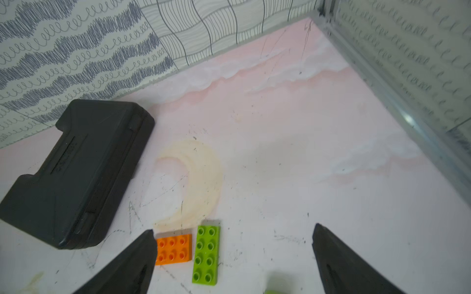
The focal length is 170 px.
The approach-axis offset between the TCP and the orange brick seen at column 174, row 251 is 8.0 cm.
Measured from the fingertips in the gripper frame, the green brick seen at column 206, row 250 lies 3.7 cm left, 13.0 cm down and 7.5 cm forward.
The end effector points straight at the orange brick seen at column 174, row 251 after shifting 8.4 cm left and 14.2 cm down.
